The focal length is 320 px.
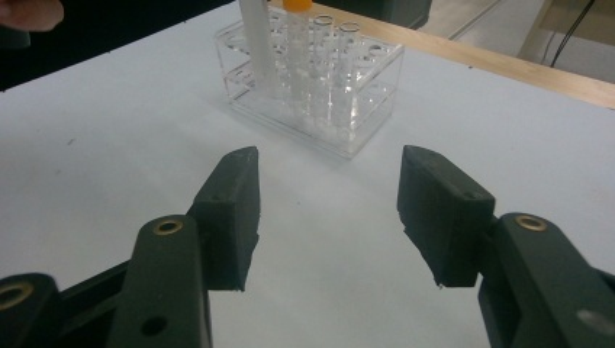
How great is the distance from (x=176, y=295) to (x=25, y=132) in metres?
0.370

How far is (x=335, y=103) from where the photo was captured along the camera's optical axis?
0.252 metres

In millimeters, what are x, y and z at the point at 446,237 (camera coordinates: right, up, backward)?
(35, -16, -79)

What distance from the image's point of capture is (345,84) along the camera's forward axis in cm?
23.5

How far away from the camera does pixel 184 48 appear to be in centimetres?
43.1

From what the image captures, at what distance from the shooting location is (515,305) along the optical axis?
0.207 feet

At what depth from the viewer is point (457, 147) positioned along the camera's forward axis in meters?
0.286

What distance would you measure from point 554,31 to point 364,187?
1.433 metres

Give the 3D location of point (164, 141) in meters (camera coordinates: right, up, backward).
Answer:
(-0.136, 0.031, -0.300)

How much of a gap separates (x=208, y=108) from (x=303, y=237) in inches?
7.44

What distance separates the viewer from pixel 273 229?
0.231 m

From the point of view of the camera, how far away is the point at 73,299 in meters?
0.063

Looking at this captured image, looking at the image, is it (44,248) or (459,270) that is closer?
(459,270)

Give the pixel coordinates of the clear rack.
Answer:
(312, 87)

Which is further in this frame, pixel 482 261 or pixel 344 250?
pixel 344 250

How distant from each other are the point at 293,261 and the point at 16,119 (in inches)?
13.16

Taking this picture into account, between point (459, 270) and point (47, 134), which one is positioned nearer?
point (459, 270)

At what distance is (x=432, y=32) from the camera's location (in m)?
2.015
